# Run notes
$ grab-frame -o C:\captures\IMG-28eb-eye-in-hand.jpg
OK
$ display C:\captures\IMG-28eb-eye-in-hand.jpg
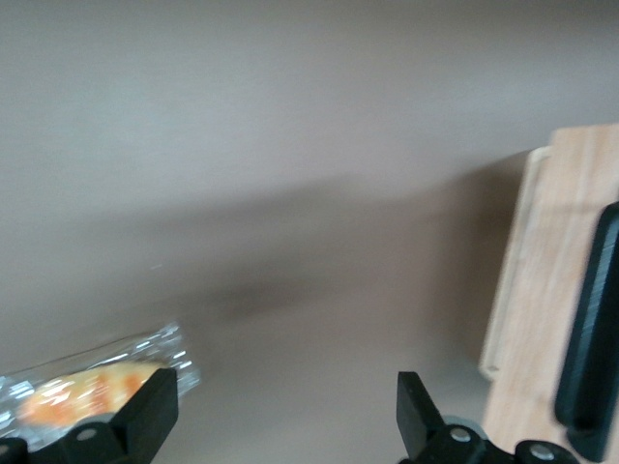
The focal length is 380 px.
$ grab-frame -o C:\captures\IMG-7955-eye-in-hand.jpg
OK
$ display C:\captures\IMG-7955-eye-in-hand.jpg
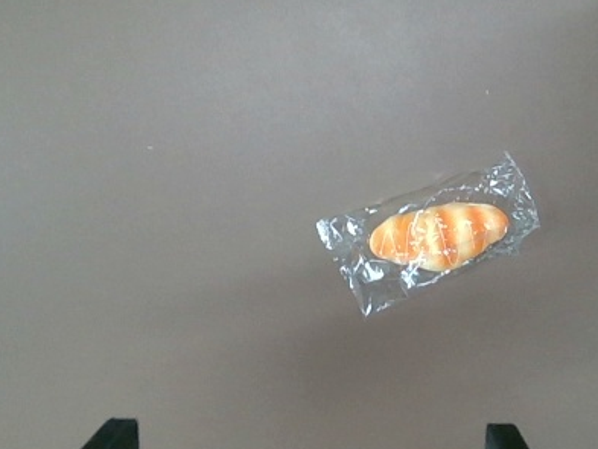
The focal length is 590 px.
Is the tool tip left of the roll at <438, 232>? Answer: Yep
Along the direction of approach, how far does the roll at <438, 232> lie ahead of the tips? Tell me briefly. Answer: About 39.3 cm, forward only.
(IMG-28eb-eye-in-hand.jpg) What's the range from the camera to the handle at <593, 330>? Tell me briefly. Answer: Around 30.0 cm.
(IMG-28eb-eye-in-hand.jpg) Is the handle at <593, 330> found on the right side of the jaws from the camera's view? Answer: Yep
